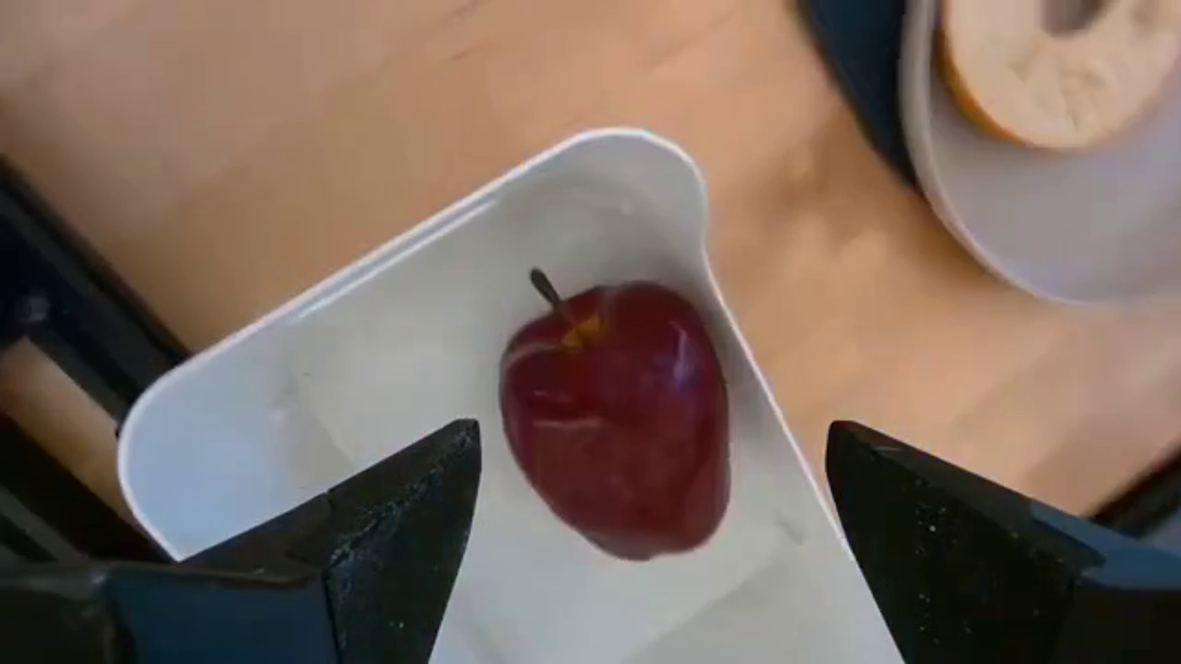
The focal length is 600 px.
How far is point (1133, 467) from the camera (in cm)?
30.5
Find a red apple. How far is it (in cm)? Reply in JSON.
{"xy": [615, 415], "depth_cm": 15.2}
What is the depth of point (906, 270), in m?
0.241
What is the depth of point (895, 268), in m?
0.240
